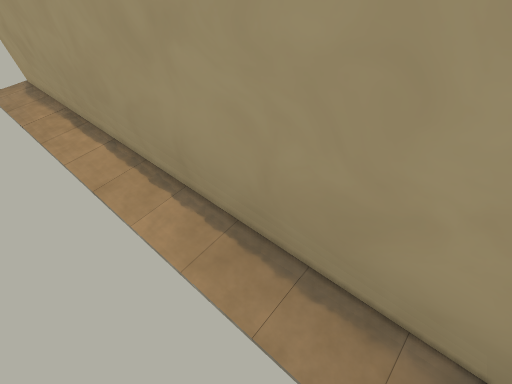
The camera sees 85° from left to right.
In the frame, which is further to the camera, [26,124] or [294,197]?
[26,124]

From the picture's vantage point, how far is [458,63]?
487 mm

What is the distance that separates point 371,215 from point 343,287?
48.9 cm

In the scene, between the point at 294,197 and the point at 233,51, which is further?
the point at 294,197

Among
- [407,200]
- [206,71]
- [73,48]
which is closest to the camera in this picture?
[407,200]

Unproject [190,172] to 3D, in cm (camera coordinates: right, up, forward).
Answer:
(-37.0, 11.0, 157.0)

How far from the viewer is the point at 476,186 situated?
23.11 inches

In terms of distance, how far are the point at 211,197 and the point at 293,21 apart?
42.60 inches

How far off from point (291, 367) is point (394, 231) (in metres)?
0.620

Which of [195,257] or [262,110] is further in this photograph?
[195,257]

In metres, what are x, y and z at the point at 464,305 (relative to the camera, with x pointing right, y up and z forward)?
(0.600, -0.327, 0.799)

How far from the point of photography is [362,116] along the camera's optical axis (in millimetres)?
668

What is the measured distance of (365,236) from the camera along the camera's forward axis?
0.909 meters

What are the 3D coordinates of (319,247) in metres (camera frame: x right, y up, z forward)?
(0.259, -0.226, 1.131)

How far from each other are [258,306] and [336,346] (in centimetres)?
33.3

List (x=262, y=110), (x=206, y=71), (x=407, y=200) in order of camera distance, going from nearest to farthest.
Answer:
1. (x=407, y=200)
2. (x=262, y=110)
3. (x=206, y=71)

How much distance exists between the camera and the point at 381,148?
2.243ft

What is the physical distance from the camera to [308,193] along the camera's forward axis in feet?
3.201

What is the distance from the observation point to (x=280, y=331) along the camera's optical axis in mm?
1094

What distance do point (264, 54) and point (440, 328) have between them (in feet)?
3.392

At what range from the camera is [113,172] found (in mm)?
1883

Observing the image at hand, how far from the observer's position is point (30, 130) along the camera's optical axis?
2376 mm

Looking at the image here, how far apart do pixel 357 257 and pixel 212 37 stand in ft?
2.886
